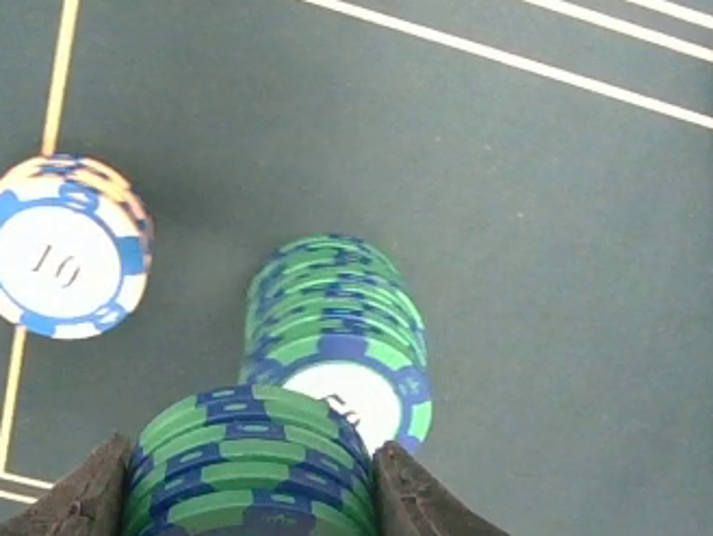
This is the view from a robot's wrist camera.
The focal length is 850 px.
1. Give me the depth of the spot at (180,450).
That's 117mm.
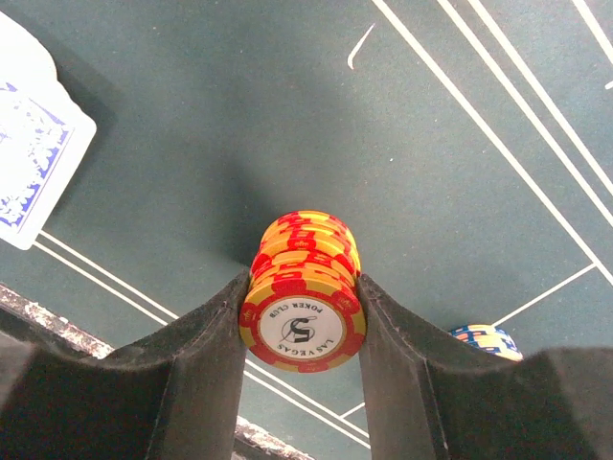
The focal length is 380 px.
2. Give me the depth of the spot at (433,266).
That's 158mm.
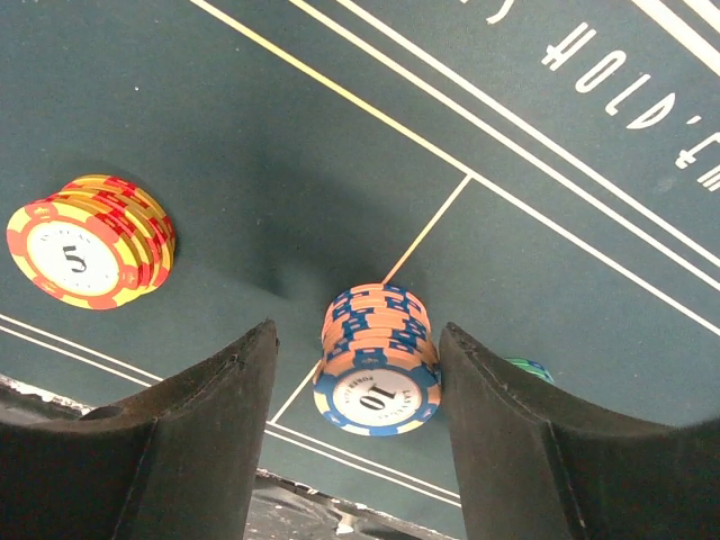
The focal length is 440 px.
3. Give me the depth of the spot at (573,372).
That's 181mm.
